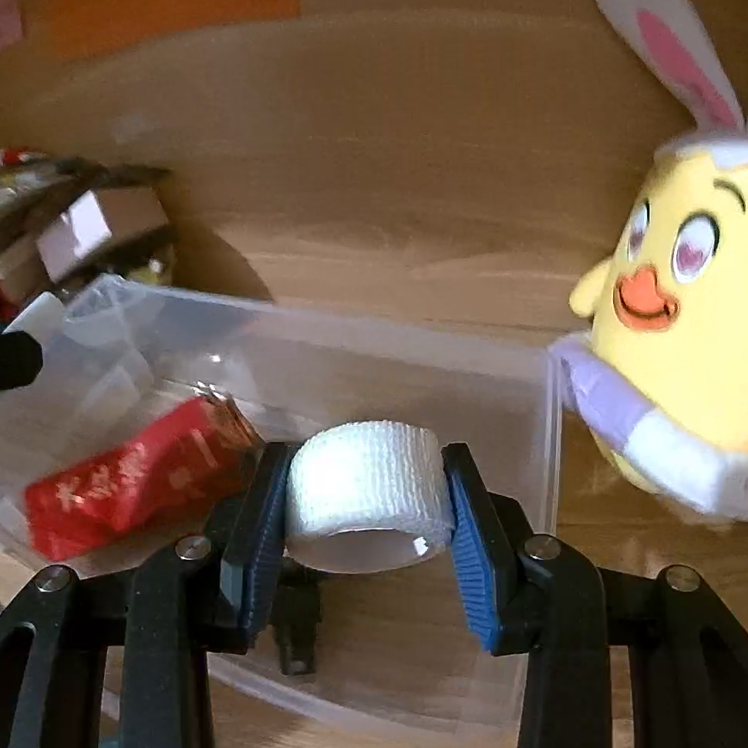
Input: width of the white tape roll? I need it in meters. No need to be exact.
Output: 0.04m
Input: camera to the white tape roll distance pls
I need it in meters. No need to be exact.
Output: 0.09m
